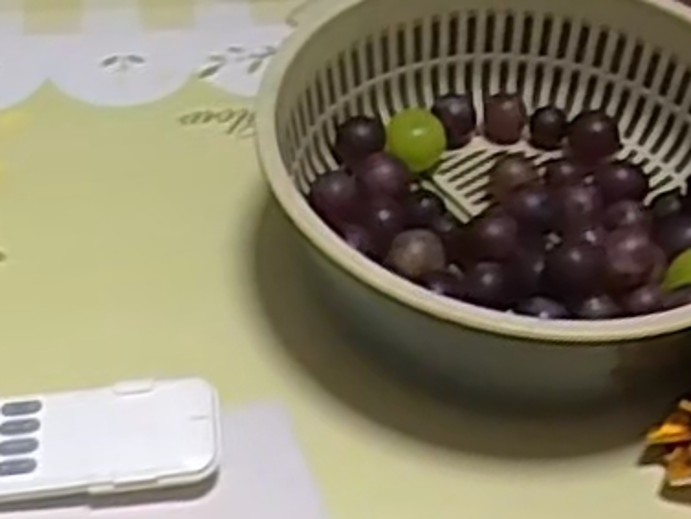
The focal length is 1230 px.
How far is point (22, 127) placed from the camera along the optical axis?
607 millimetres

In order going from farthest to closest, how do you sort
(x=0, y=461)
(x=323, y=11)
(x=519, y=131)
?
(x=519, y=131) → (x=323, y=11) → (x=0, y=461)

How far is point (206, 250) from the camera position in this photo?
551 millimetres

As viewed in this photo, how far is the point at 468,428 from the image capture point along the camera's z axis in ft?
1.609

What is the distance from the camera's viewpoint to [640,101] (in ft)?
1.931

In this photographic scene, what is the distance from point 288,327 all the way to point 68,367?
0.090 meters

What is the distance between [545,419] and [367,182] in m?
0.136

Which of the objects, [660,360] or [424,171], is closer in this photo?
[660,360]

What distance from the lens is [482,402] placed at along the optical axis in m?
0.494

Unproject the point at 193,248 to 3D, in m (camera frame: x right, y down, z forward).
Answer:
(-0.067, -0.005, 0.553)

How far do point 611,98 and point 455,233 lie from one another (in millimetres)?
129

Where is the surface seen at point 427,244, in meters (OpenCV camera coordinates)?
(0.035, -0.006, 0.521)

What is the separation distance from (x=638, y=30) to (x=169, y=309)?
0.830ft

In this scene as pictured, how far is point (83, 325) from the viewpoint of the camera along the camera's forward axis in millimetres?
523

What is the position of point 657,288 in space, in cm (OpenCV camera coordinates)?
(13.0, 1.2, 50.4)

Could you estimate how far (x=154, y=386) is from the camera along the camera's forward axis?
1.570 ft

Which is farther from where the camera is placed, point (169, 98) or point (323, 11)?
point (169, 98)

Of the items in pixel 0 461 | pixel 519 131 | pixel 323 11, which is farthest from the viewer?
pixel 519 131

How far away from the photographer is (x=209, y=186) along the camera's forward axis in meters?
0.577

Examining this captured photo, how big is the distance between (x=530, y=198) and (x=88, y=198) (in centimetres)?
20.1

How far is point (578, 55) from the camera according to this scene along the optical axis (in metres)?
0.595

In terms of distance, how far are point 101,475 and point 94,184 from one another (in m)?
0.174

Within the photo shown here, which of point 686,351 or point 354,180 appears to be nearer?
point 686,351
